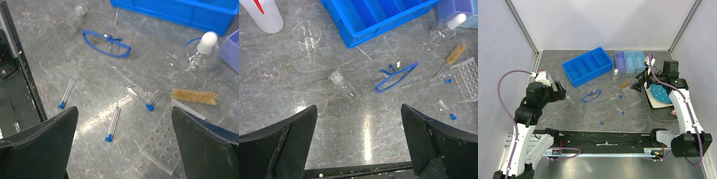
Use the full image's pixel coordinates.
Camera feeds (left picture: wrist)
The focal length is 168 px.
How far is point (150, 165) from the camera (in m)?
0.357
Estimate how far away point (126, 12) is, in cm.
49.8
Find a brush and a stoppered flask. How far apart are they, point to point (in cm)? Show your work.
Brush: pixel (195, 96), depth ≈ 36.2 cm
Stoppered flask: pixel (203, 52), depth ≈ 33.9 cm
Offset in the image plane ≈ 9.0 cm
Depth offset = 36.2 − 33.9 = 2.3 cm
Straight-line distance = √(offset in the image plane² + depth offset²) = √(9.0² + 2.3²) = 9.3 cm
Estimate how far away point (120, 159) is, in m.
0.374
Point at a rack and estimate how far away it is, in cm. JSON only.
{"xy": [168, 140], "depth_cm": 36.1}
